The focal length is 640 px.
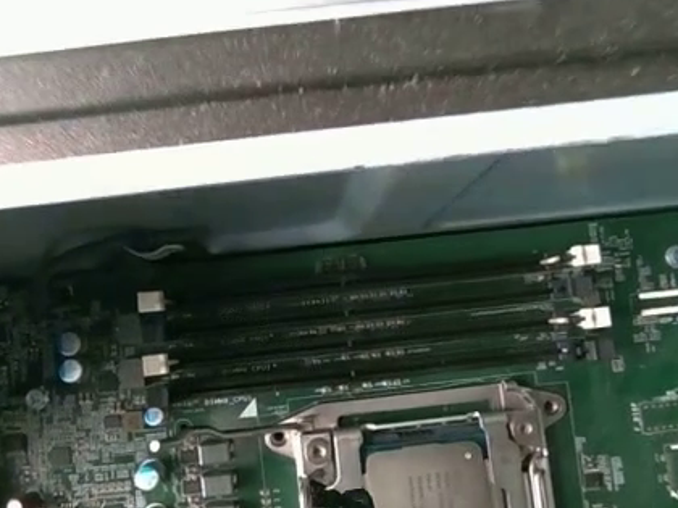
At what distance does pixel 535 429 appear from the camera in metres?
0.215

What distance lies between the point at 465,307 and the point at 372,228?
48mm

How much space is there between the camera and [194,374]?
0.706 feet

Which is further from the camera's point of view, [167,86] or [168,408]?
[168,408]

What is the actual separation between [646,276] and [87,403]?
0.201 metres

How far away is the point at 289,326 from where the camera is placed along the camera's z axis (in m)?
0.220

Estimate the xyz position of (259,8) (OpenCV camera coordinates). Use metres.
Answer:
(-0.032, -0.099, 0.256)

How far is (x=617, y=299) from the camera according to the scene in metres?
0.230

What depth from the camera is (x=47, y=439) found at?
212mm

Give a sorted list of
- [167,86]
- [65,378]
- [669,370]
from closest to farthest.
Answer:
[167,86] → [65,378] → [669,370]

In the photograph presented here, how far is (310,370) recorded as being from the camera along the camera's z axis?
21.8 cm

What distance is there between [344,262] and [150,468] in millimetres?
95

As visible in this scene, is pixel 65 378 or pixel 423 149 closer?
pixel 423 149

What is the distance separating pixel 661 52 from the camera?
80 mm

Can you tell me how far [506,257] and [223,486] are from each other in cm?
12.4

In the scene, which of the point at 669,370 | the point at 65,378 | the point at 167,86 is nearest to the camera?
the point at 167,86

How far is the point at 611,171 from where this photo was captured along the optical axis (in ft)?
0.555

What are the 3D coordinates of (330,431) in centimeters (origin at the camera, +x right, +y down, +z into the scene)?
(-0.3, 5.9, 21.2)

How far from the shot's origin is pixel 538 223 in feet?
0.749

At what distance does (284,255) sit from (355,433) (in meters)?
0.065

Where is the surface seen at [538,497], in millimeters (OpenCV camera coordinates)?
(65, 80, 212)

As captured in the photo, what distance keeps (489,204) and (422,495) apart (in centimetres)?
9.7

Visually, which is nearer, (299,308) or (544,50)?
(544,50)
